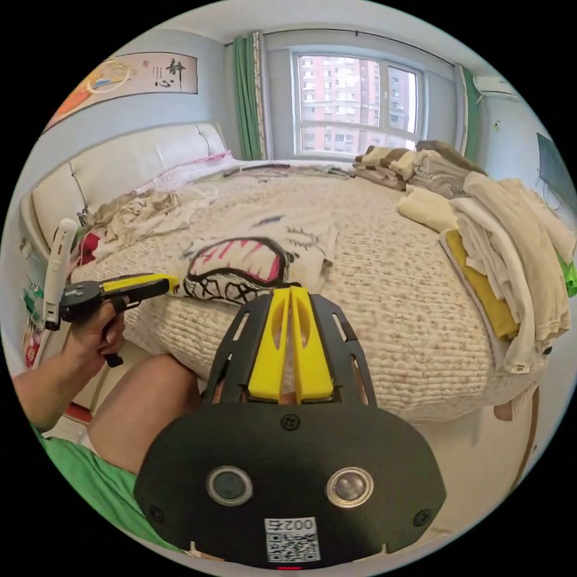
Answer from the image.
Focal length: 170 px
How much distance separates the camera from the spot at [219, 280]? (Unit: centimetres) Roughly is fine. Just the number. 24
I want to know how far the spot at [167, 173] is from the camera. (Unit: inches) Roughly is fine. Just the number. 41
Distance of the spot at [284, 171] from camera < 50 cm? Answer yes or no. No
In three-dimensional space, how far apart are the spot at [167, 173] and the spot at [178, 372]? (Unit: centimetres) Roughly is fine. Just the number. 171
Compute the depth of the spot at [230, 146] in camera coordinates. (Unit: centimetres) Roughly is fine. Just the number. 197
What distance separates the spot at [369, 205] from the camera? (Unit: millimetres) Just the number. 565
